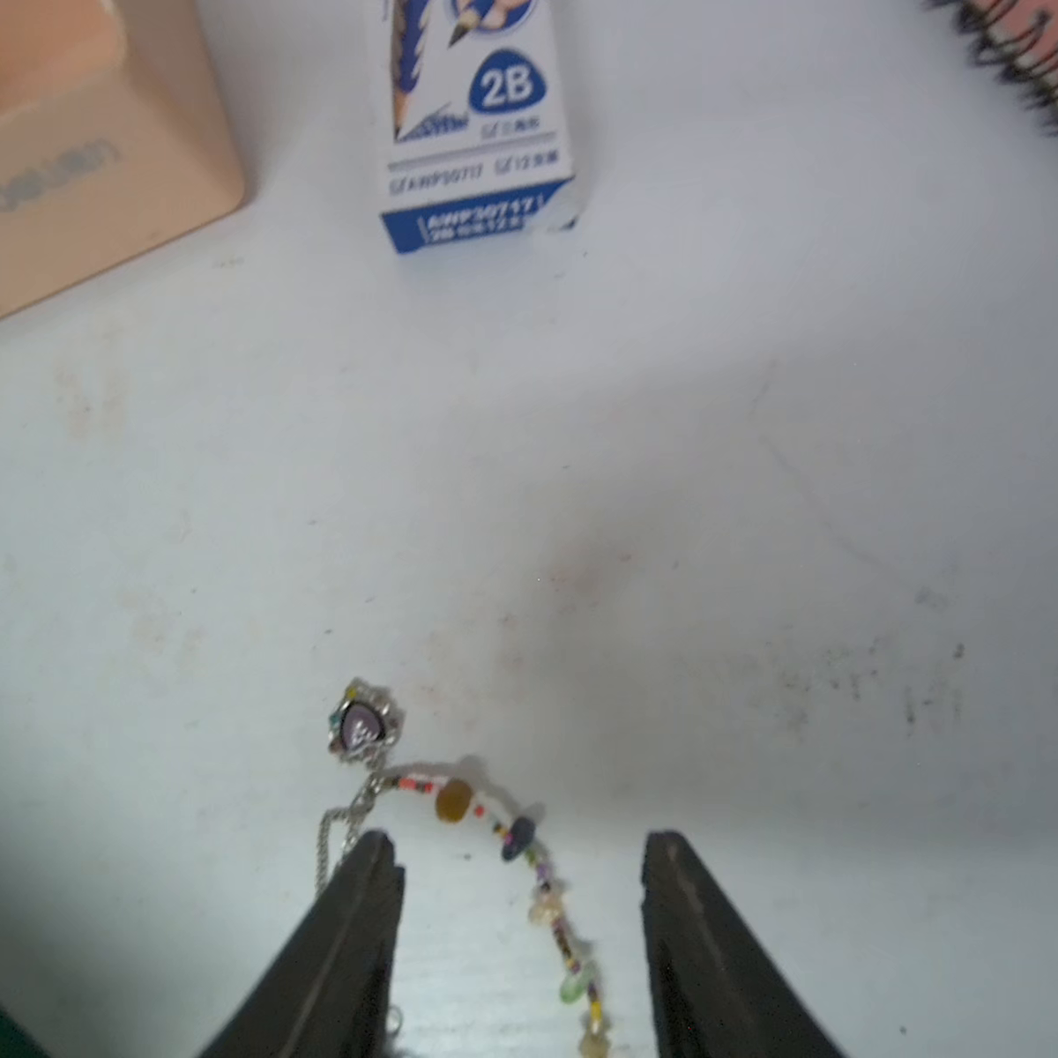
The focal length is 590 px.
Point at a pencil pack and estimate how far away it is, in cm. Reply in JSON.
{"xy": [465, 85], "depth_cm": 13.9}
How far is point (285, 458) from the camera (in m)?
0.147
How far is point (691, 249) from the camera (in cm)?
14.2
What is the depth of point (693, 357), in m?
0.139
